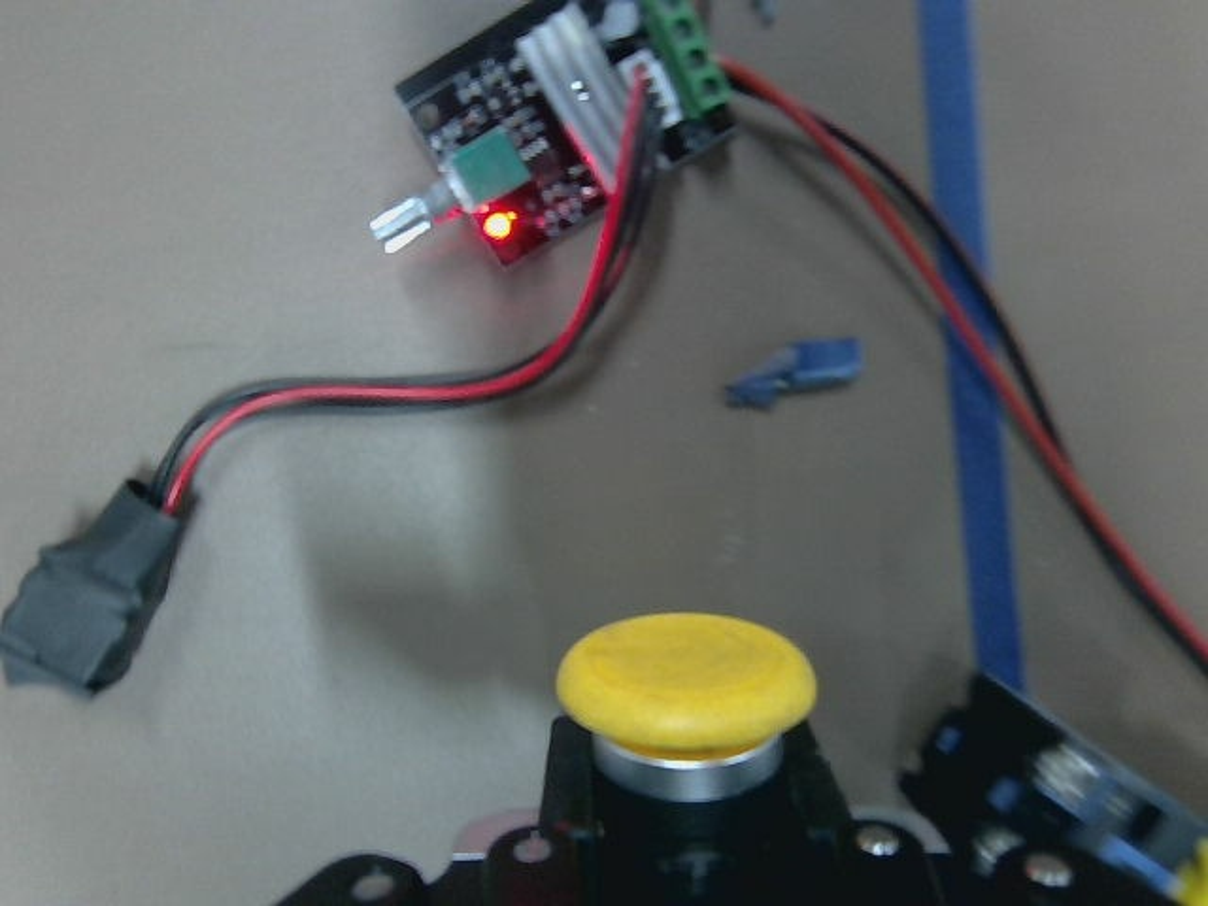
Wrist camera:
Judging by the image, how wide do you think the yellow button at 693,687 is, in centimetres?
~3.8 cm
